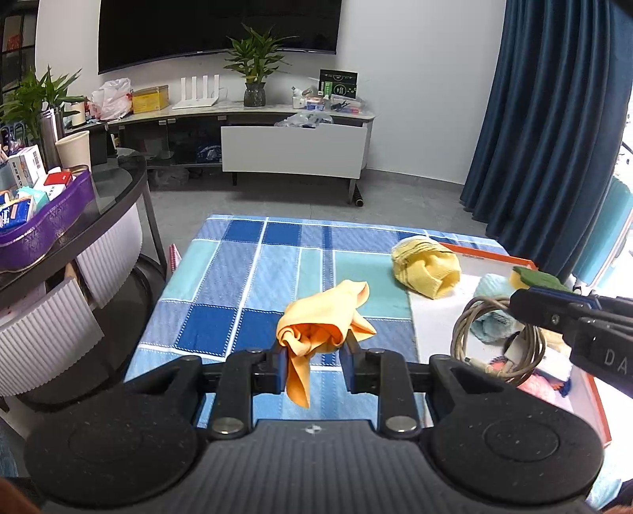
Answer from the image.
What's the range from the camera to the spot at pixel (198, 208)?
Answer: 129.8 centimeters
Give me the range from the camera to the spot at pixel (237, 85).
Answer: 131.0 centimeters
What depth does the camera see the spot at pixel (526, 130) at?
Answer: 98.3 centimeters
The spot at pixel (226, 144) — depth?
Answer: 111.7 centimeters
